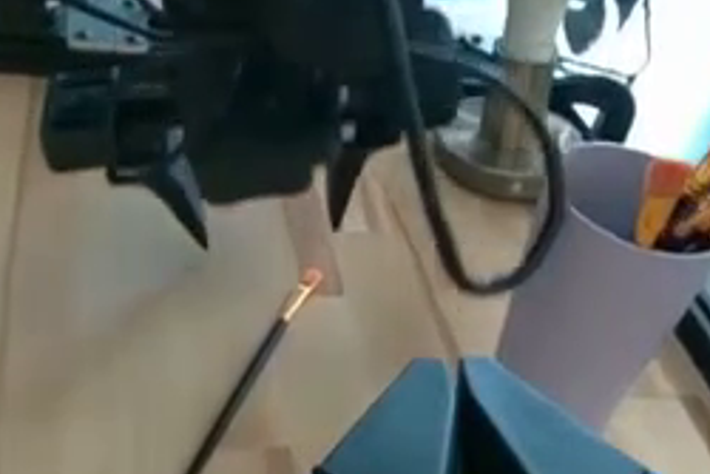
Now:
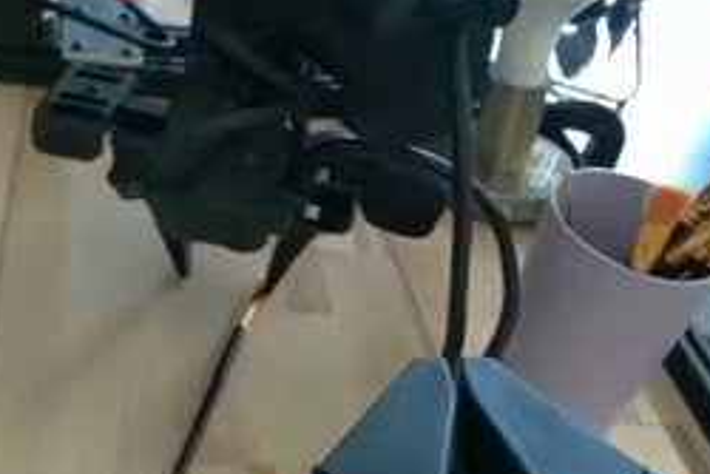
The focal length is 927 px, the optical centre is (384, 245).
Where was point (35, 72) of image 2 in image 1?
[40, 62]
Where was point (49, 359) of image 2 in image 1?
[62, 347]
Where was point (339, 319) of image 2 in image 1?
[350, 298]
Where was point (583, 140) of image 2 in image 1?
[593, 115]
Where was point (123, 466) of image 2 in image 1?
[138, 452]
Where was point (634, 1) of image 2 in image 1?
out of view
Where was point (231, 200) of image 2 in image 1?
moved
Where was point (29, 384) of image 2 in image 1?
[43, 372]
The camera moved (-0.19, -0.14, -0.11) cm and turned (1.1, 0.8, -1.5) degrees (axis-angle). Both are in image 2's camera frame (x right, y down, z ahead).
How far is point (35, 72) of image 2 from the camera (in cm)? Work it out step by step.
Same point in image 1: (40, 62)
Lens distortion: small
Corrected for the turn = (40, 62) rotated by (-1.1, -0.8, 1.5) degrees = (31, 70)
Parallax in x = 31 - 35 = -4 px, too small to triangulate
Depth by eye ≈ 58.4 cm
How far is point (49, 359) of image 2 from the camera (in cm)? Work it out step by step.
Same point in image 1: (62, 347)
Lens distortion: small
Corrected for the turn = (62, 347) rotated by (-1.1, -0.8, 1.5) degrees = (44, 357)
Parallax in x = 44 - 49 = -5 px, too small to triangulate
Depth by eye ≈ 41.2 cm
